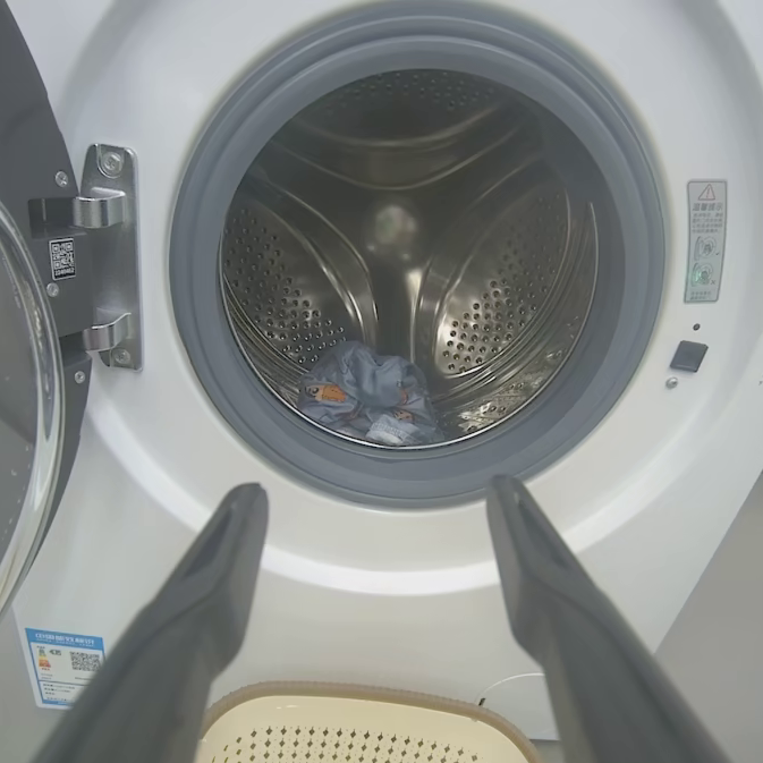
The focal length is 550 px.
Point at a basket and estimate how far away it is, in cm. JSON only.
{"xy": [324, 749], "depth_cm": 49.5}
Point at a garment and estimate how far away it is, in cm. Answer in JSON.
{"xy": [364, 387], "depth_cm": 54.9}
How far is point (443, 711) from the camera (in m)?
0.48
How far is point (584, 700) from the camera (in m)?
0.06
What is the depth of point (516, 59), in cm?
30.7
